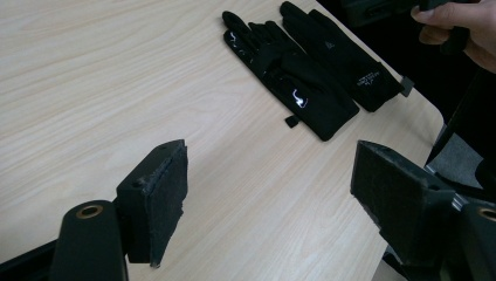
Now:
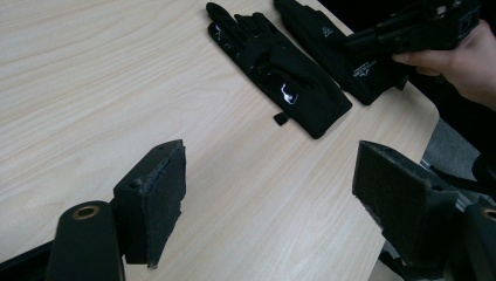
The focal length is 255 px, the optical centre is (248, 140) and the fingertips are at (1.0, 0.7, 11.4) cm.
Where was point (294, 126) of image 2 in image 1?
[304, 129]
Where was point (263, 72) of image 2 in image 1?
[275, 77]
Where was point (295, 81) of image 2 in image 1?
[305, 86]
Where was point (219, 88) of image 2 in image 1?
[234, 91]
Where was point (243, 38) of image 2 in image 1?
[257, 44]
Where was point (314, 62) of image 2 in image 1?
[322, 69]
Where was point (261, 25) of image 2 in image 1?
[273, 32]
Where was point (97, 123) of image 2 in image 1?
[123, 122]
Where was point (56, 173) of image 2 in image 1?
[88, 167]
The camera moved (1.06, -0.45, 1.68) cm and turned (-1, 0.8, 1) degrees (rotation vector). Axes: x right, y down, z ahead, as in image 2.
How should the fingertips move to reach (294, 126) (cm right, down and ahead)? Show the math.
Same point in image 1: (304, 129)
Lens distortion: small
Corrected for the turn = (304, 129) rotated by (1, -0.8, -1) degrees = (300, 124)
Parallax in x = 300 − 294 = 6 px, too small to triangulate
Depth ≈ 29.2 cm
Right of the camera = (x − centre x) × depth ÷ focal length = (294 − 248) × 29.2 ÷ 255 = 5.3 cm
Down from the camera = (y − centre y) × depth ÷ focal length = (126 − 140) × 29.2 ÷ 255 = -1.6 cm
From the fingertips = (right, down, depth) − fingertips = (5.3, -1.6, 29.2) − (1.0, 0.7, 11.4) = (4.3, -2.3, 17.8) cm
Between the fingers? no
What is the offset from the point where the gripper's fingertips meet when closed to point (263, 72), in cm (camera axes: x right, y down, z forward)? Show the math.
Same point in image 1: (275, 77)
Lens distortion: small
Corrected for the turn = (275, 77) rotated by (1, -0.8, -1) degrees = (270, 72)
Parallax in x = 270 − 263 = 7 px, too small to triangulate
Depth ≈ 30.2 cm
Right of the camera = (x − centre x) × depth ÷ focal length = (263 − 248) × 30.2 ÷ 255 = 1.8 cm
Down from the camera = (y − centre y) × depth ÷ focal length = (72 − 140) × 30.2 ÷ 255 = -8.1 cm
From the fingertips = (right, down, depth) − fingertips = (1.8, -8.1, 30.2) − (1.0, 0.7, 11.4) = (0.8, -8.8, 18.8) cm
Between the fingers? no
